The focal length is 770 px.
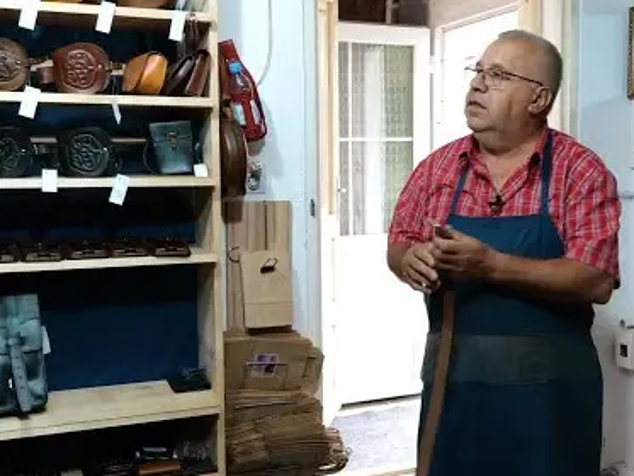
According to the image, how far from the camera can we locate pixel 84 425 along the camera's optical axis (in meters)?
2.04

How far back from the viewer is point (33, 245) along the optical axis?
6.84ft

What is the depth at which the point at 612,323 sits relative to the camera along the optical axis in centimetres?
288

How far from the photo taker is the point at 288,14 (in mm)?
2469

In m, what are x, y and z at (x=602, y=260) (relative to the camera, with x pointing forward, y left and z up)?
(1.52, -0.57, -0.05)

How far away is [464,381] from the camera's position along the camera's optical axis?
1608mm

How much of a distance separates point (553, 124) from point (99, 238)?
5.72 feet

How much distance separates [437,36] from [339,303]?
156 centimetres

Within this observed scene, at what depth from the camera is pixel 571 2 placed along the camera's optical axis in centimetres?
284

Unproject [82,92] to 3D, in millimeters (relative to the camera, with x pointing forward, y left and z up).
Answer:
(2030, 604, 375)

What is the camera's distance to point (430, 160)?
5.78 ft

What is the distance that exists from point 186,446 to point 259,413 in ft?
0.79

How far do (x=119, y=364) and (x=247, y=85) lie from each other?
3.03 ft

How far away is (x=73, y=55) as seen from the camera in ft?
6.67

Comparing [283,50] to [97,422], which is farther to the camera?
[283,50]

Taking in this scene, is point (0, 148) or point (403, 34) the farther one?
point (403, 34)

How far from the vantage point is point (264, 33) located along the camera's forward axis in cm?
245

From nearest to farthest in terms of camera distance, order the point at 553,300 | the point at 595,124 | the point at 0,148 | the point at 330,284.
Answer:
the point at 553,300, the point at 0,148, the point at 595,124, the point at 330,284

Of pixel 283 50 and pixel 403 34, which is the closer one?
pixel 283 50

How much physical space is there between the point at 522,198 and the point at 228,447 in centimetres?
118

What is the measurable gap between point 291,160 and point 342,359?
5.51ft

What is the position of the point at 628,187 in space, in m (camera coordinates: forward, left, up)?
(2.79, -1.14, 0.18)

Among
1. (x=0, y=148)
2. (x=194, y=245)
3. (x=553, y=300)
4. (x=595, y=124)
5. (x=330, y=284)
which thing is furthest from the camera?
(x=330, y=284)
